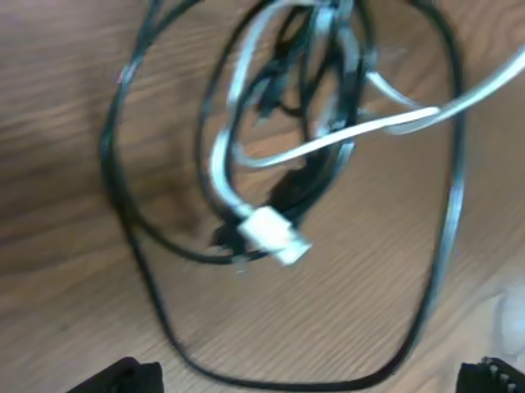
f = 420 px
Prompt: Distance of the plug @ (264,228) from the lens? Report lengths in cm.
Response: Roughly 16.4 cm

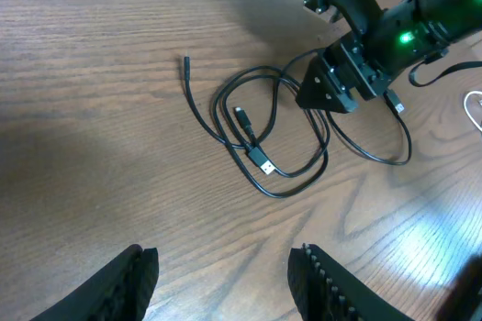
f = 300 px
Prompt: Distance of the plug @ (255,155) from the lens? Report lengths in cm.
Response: Roughly 33.8 cm

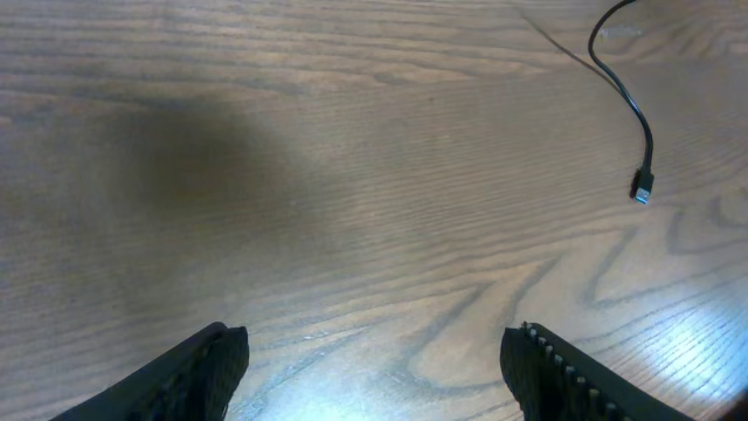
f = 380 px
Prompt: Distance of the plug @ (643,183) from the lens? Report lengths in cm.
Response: Roughly 40.0 cm

